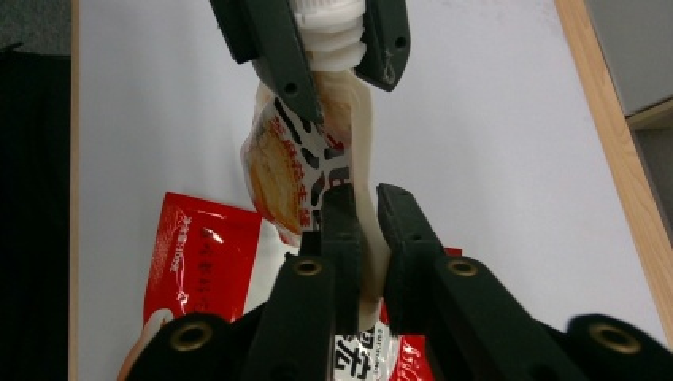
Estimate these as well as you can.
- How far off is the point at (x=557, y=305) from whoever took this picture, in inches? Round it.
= 12
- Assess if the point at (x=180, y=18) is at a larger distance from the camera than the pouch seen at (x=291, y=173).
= Yes.
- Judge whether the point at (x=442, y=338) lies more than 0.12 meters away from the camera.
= No.
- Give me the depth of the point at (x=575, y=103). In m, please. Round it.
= 0.39
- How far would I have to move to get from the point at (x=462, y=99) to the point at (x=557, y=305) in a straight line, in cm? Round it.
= 21
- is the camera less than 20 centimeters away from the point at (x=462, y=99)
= No.
